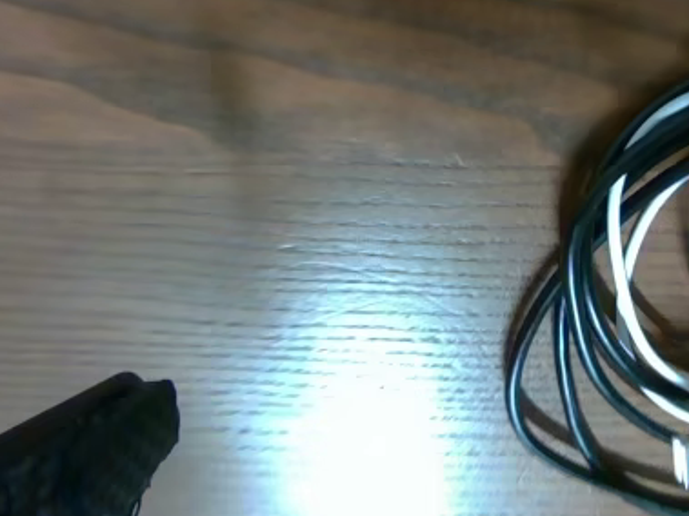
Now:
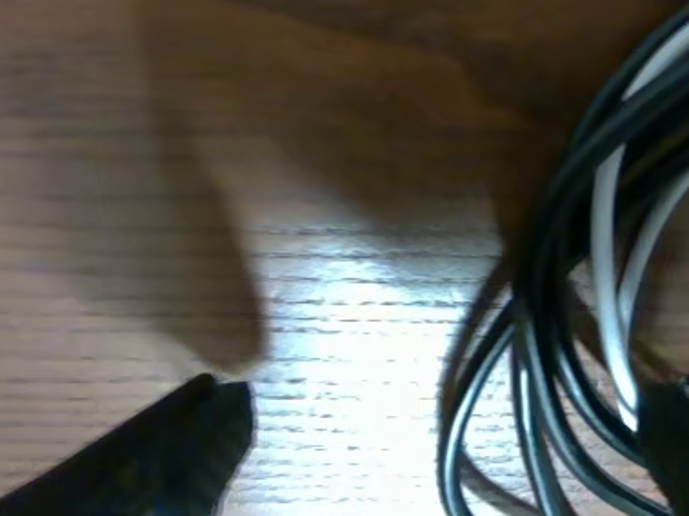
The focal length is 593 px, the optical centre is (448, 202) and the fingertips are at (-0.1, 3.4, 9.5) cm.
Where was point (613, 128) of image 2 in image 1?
[620, 164]
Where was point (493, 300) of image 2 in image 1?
[544, 275]
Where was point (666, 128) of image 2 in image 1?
[648, 165]
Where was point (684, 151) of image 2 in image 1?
[659, 180]
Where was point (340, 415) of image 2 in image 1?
[436, 354]
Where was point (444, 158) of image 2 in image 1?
[520, 183]
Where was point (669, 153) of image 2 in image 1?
[651, 181]
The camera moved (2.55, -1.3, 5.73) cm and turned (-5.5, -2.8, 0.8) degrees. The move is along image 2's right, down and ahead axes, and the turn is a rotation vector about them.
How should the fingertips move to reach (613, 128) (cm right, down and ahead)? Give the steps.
Match in image 1: (620, 164)
Lens distortion: small
Corrected for the turn = (620, 164) rotated by (5.5, 2.8, -0.8) degrees = (653, 103)
Shift in x = 653 − 613 = 40 px
Pixels from centre = 653 − 448 = 205 px
Depth = (focal length × move right − pixels from centre × move ahead) / shift = (593 × 2.55 − 205 × 5.73) / 40 = (1512.15 − 1174.65) / 40 = 337.5 / 40 = 8.4 cm
Right of the camera = (x − centre x) × depth / focal length = (613 − 448) × 8.4 / 593 = 2.3 cm
Down from the camera = (y − centre y) × depth / focal length = (128 − 202) × 8.4 / 593 = -1.0 cm
From the fingertips = (right, down, depth) − fingertips = (2.3, -1.0, 8.4) − (-0.1, 3.4, 9.5) = (2.4, -4.4, -1.1) cm
Is that point where the fingertips would close? no
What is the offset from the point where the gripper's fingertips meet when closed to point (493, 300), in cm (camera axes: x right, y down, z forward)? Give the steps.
Match in image 1: (544, 275)
Lens distortion: small
Corrected for the turn = (544, 275) rotated by (5.5, 2.8, -0.8) degrees = (574, 217)
Shift in y = 217 − 300 = -83 px
Pixels from centre = 217 − 202 = 15 px
Depth = (focal length × move down − pixels from centre × move ahead) / shift = (593 × (-1.3) − 15 × 5.73) / (-83) = (-770.9 − 85.95) / (-83) = -856.85 / (-83) = 10.3 cm
Right of the camera = (x − centre x) × depth / focal length = (493 − 448) × 10.3 / 593 = 0.8 cm
Down from the camera = (y − centre y) × depth / focal length = (300 − 202) × 10.3 / 593 = 1.7 cm
From the fingertips = (right, down, depth) − fingertips = (0.8, 1.7, 10.3) − (-0.1, 3.4, 9.5) = (0.9, -1.7, 0.8) cm
Is that point where the fingertips would close? maybe
